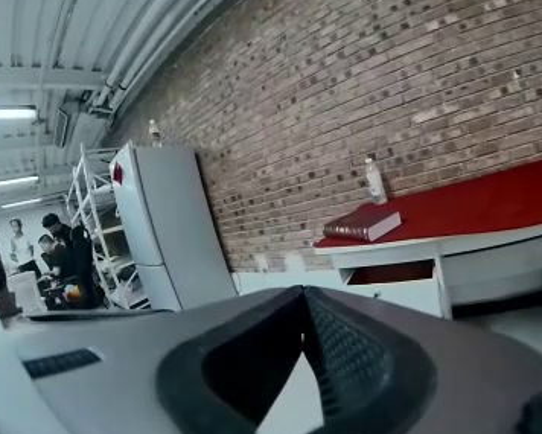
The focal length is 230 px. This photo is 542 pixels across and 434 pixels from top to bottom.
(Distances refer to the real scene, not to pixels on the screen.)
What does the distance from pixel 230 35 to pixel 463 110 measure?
1.643 meters

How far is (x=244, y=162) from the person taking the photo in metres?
1.632

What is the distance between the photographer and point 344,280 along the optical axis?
2.440 feet

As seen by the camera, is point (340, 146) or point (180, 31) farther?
point (180, 31)

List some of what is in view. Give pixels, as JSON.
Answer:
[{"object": "open drawer", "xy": [398, 280]}]

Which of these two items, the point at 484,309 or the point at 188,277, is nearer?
the point at 484,309

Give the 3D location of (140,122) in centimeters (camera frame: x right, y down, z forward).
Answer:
(-162.5, -108.6, 251.4)

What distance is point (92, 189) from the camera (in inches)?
90.87

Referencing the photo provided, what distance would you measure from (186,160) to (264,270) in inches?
42.22

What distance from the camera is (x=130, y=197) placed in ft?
5.209

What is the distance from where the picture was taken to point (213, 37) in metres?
1.511

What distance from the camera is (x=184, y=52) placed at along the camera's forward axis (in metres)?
1.760

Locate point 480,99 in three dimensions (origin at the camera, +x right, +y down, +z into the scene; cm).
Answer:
(93.6, -49.5, 68.8)

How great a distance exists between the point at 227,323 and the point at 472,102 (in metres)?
1.237

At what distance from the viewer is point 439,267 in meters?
0.540

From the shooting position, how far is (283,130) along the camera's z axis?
1.359 m

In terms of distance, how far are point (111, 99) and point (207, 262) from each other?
234.5 centimetres

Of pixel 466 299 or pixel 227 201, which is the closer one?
pixel 466 299
